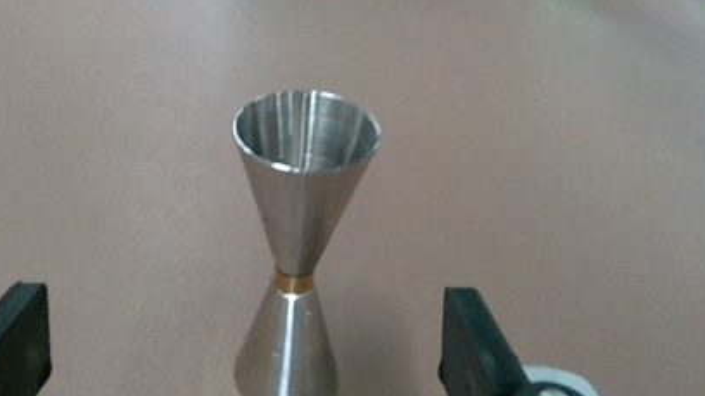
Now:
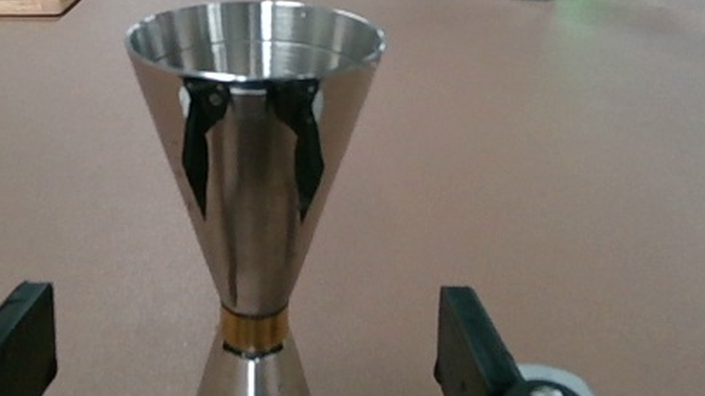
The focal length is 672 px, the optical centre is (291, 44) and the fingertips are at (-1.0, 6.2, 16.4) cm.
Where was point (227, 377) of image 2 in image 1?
[277, 308]
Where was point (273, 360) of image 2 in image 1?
[310, 302]
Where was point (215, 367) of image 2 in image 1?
[270, 301]
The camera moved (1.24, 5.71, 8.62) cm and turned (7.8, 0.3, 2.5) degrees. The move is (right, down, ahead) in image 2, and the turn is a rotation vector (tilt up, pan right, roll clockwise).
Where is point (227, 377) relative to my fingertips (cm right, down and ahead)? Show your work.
In image 1: (277, 308)
Lens distortion: small
With the camera's turn undone = (277, 308) rotated by (-7.8, -0.3, -2.5) degrees = (287, 421)
Disparity in x = 287 − 227 = 60 px
Pixels from centre = 287 − 291 = -4 px
Depth = (focal length × move right − pixels from centre × move ahead) / disparity = (672 × 1.24 − (-4) × 8.62) / 60 = (833.28 − (-34.48)) / 60 = 867.76 / 60 = 14.5 cm
Right of the camera = (x − centre x) × depth / focal length = (227 − 291) × 14.5 / 672 = -1.4 cm
Down from the camera = (y − centre y) × depth / focal length = (377 − 44) × 14.5 / 672 = 7.2 cm
Offset = (right, down, depth) − fingertips = (-1.4, 7.2, 14.5) − (-1.0, 6.2, 16.4) = (-0.4, 1.0, -1.9) cm
Between the fingers? yes
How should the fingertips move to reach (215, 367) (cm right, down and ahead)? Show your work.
In image 1: (270, 301)
Lens distortion: small
With the camera's turn undone = (270, 301) rotated by (-7.8, -0.3, -2.5) degrees = (279, 413)
Disparity in x = 279 − 215 = 64 px
Pixels from centre = 279 − 291 = -12 px
Depth = (focal length × move right − pixels from centre × move ahead) / disparity = (672 × 1.24 − (-12) × 8.62) / 64 = (833.28 − (-103.44)) / 64 = 936.72 / 64 = 14.6 cm
Right of the camera = (x − centre x) × depth / focal length = (215 − 291) × 14.6 / 672 = -1.7 cm
Down from the camera = (y − centre y) × depth / focal length = (367 − 44) × 14.6 / 672 = 7.0 cm
Offset = (right, down, depth) − fingertips = (-1.7, 7.0, 14.6) − (-1.0, 6.2, 16.4) = (-0.7, 0.8, -1.8) cm
Between the fingers? yes
